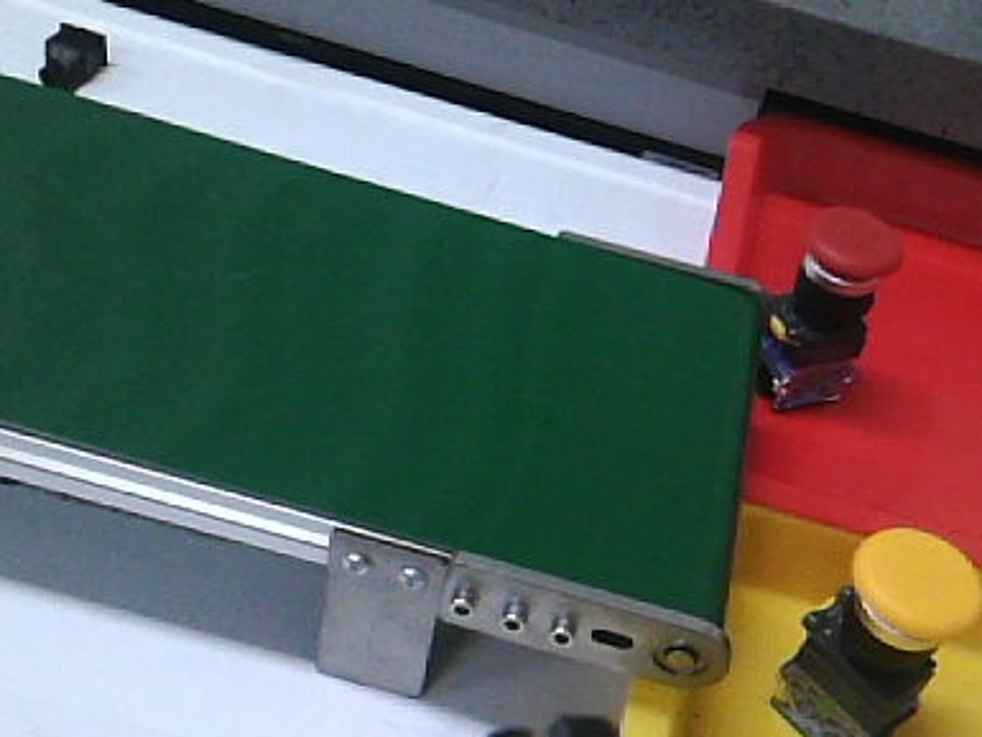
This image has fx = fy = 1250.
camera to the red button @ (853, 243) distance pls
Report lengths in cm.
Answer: Somewhere near 46.1 centimetres.
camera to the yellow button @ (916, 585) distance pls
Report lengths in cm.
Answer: Somewhere near 35.4 centimetres.
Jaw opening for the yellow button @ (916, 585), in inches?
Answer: Somewhere near 1.4 inches.
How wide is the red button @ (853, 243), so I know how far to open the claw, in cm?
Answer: My estimate is 3.5 centimetres.
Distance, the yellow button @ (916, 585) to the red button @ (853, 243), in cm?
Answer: Looks like 15.9 centimetres.
